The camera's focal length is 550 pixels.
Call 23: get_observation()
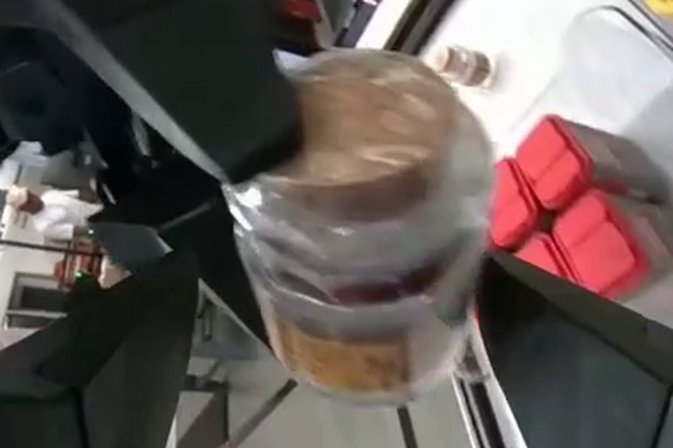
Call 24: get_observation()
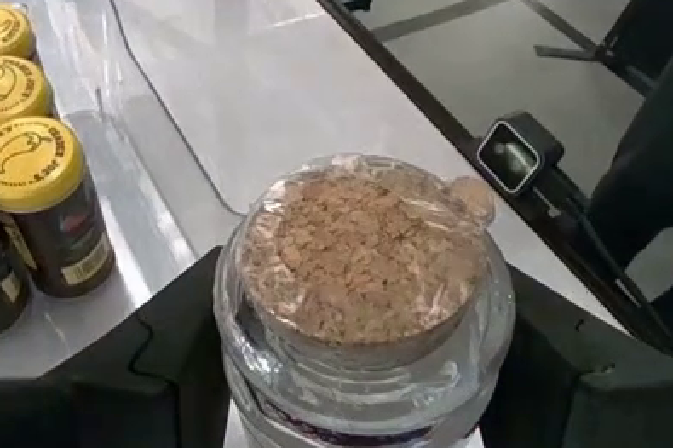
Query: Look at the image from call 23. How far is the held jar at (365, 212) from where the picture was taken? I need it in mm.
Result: The camera is 70 millimeters from the held jar at (365, 212).
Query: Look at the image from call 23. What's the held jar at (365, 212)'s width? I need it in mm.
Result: About 37 millimeters across.
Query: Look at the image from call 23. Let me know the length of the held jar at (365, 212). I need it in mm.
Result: I'd put the held jar at (365, 212) at 58 millimeters.
